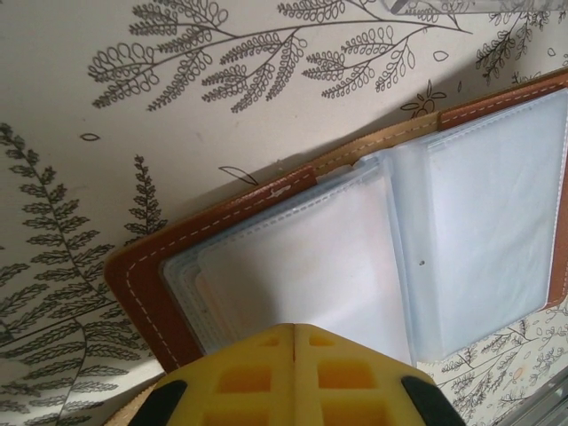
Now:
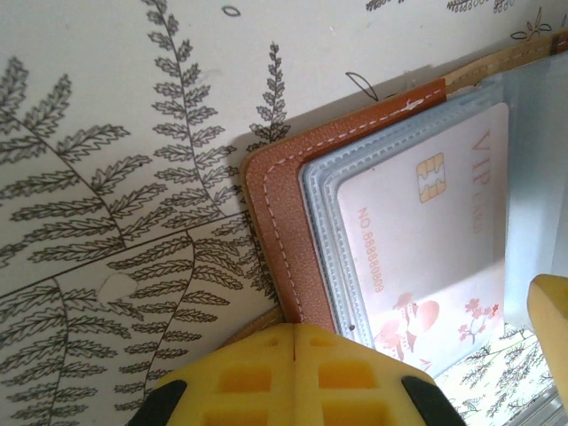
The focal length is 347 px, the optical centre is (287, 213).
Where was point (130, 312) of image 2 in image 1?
[26, 391]
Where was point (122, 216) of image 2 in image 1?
[6, 315]
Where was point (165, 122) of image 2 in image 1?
[38, 235]
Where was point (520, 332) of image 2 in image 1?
[466, 363]
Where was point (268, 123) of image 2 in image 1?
[143, 221]
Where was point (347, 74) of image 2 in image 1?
[220, 168]
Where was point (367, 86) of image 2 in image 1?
[244, 174]
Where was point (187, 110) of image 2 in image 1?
[59, 222]
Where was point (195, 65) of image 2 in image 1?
[61, 185]
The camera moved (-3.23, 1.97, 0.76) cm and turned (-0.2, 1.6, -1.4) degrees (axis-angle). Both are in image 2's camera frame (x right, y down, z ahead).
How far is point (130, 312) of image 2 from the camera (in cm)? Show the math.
Same point in image 1: (26, 391)
Lens distortion: small
Without the rotation = (26, 391) rotated by (0.2, -1.6, 1.4) degrees = (7, 387)
Shift in x = 7 − 130 = -123 px
Pixels from centre = 7 − 287 = -280 px
Depth = (focal length × move right − pixels from centre × move ahead) ÷ shift = (347 × (-3.23) − (-280) × 0.76) ÷ (-123) = (-1120.81 − (-212.8)) ÷ (-123) = -908.01 ÷ (-123) = 7.4 cm
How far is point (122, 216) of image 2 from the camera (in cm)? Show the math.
Same point in image 1: (6, 315)
Lens distortion: small
Without the rotation = (6, 315) rotated by (0.2, -1.6, 1.4) degrees = (-13, 309)
Shift in x = -13 − 122 = -135 px
Pixels from centre = -13 − 287 = -300 px
Depth = (focal length × move right − pixels from centre × move ahead) ÷ shift = (347 × (-3.23) − (-300) × 0.76) ÷ (-135) = (-1120.81 − (-228)) ÷ (-135) = -892.81 ÷ (-135) = 6.6 cm
